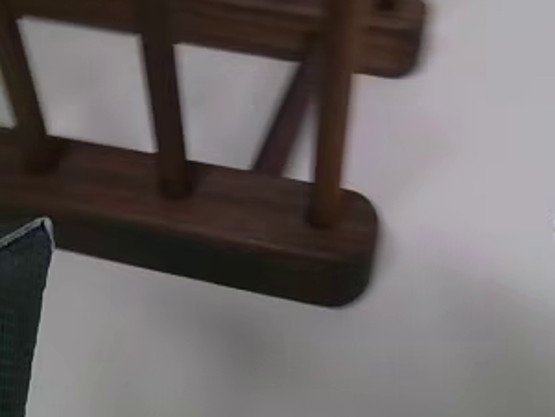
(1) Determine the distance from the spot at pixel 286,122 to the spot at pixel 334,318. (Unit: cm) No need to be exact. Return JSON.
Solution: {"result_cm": 7}
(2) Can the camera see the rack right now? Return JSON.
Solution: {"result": true}
